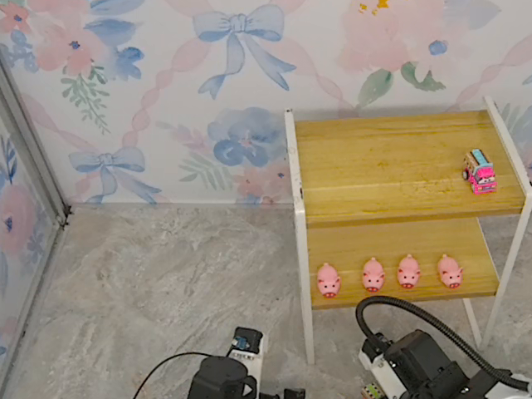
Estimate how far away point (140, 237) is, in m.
1.183
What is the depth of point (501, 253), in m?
1.162
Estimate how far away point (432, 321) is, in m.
0.688
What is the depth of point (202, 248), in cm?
116.8
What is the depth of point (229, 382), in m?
0.703
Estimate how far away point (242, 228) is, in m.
1.197
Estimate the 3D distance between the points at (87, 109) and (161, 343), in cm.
43.4
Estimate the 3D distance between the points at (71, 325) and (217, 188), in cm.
38.0
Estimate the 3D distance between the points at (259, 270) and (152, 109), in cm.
34.1
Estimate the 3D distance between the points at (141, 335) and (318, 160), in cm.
45.5
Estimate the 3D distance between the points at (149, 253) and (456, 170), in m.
0.616
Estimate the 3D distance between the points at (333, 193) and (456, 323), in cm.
39.3
